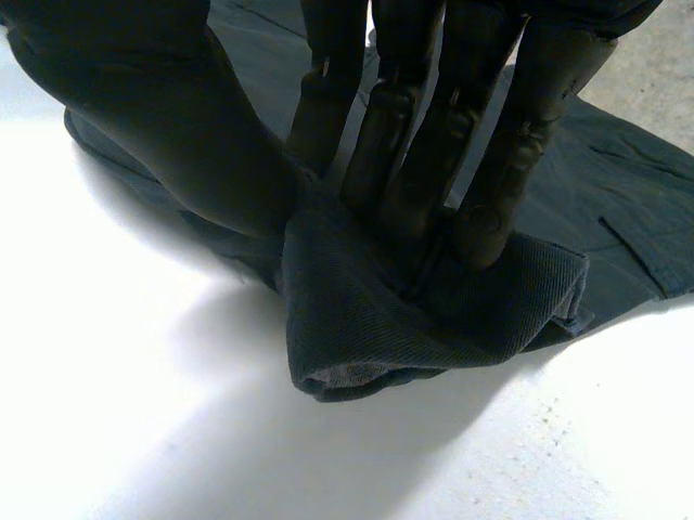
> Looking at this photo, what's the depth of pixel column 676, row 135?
54.0 cm
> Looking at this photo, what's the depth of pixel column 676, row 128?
53.9 cm
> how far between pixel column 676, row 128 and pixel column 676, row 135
0.9 cm
